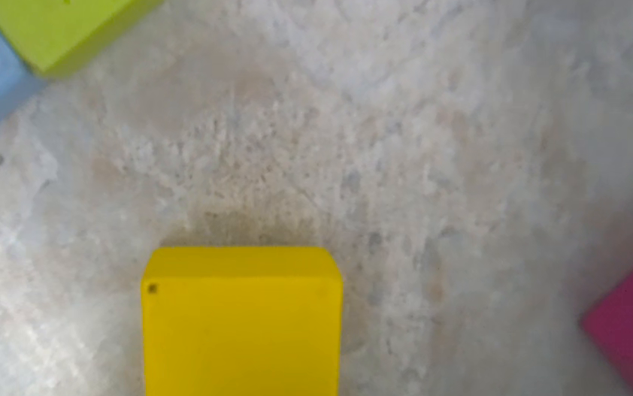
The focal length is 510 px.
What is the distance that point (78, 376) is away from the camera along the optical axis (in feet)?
0.292

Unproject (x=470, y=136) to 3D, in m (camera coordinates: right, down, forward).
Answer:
(0.026, -0.010, 0.093)

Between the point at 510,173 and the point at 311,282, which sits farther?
the point at 510,173

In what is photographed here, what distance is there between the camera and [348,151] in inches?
3.42

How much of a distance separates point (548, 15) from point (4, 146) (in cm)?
9.4

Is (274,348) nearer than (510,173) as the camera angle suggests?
Yes

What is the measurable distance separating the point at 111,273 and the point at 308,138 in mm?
41

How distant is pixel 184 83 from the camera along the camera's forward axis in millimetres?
82

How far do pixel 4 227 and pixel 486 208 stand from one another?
0.278 feet

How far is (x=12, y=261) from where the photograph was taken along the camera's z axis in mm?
83

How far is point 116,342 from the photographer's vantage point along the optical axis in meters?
0.089

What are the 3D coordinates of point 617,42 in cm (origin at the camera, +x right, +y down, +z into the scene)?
(5.1, -2.5, 9.5)

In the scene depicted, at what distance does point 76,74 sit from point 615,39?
0.092 meters

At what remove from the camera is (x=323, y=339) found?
7.5 centimetres

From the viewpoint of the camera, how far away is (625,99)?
3.83 inches

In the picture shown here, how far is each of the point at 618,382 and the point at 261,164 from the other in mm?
81

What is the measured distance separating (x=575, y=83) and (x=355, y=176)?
0.137ft

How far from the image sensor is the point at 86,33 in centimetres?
6.4

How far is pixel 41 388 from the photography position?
8.8 centimetres

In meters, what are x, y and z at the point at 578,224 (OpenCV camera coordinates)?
(0.047, 0.005, 0.099)

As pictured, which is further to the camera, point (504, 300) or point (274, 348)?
point (504, 300)
